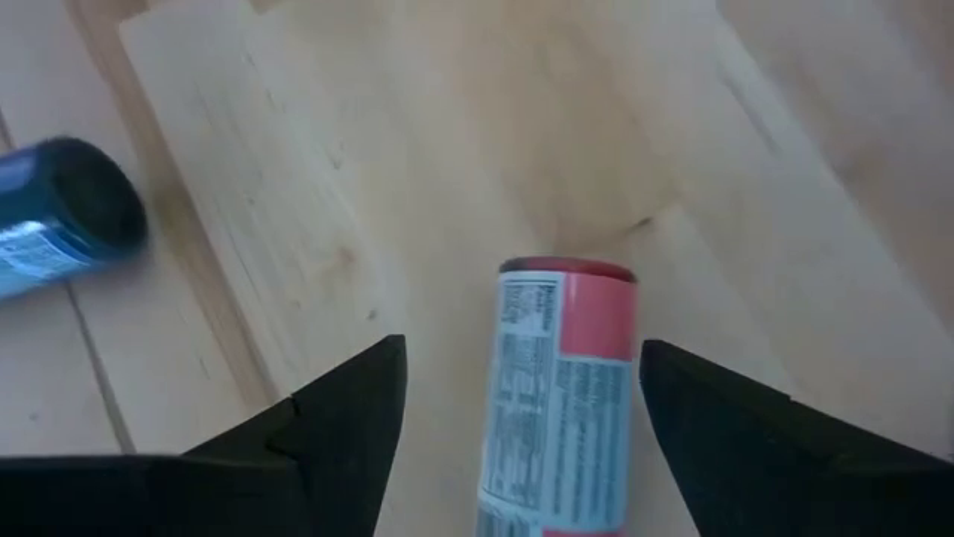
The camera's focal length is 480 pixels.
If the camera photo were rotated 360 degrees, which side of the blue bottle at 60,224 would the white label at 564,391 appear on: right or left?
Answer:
Right.
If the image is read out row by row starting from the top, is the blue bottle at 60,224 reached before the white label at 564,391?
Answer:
Yes.
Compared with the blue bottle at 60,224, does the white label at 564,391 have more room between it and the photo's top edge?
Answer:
Yes.
